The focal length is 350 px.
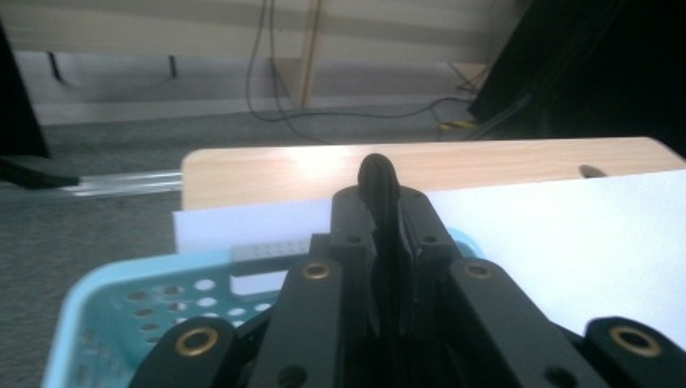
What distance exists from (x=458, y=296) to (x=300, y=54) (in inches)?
56.73

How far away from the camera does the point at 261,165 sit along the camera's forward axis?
0.370 metres

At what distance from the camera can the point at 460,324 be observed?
2.54 inches

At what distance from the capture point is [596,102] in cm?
127.2

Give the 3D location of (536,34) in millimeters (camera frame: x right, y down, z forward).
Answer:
(722, -598, 1304)

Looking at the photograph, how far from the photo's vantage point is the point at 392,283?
91mm

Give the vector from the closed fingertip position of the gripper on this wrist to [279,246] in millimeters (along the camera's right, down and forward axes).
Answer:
(-44, 20, 73)

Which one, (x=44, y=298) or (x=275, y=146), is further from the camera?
(x=275, y=146)

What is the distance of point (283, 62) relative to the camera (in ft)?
5.258

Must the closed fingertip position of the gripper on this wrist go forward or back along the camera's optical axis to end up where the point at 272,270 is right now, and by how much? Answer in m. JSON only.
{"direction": "forward", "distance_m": 0.074}

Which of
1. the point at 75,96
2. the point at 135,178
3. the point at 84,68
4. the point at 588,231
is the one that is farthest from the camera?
the point at 84,68

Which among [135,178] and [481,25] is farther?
[481,25]

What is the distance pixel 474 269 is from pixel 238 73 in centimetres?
173.5

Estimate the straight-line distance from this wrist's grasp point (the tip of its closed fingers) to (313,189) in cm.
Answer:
25.3

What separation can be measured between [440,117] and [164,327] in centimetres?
177.6

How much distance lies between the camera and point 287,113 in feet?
4.975

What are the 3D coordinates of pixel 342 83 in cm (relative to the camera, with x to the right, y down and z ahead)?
(-0.7, -56.7, 178.9)

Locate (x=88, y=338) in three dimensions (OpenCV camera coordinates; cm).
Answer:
(-10.9, 6.2, 14.9)

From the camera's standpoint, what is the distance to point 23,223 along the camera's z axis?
0.928 m

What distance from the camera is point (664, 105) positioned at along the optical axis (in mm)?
1069

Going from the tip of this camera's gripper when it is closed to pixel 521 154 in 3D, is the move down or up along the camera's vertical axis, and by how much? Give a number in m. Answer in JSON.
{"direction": "up", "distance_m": 0.065}

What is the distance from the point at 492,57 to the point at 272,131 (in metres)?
1.165

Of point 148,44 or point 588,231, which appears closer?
point 588,231

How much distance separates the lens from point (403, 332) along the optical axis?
0.084 metres

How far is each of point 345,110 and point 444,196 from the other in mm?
1324

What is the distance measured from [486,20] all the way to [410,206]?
1776mm

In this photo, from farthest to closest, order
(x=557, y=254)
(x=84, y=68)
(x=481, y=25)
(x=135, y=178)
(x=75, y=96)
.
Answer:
(x=481, y=25)
(x=84, y=68)
(x=75, y=96)
(x=135, y=178)
(x=557, y=254)
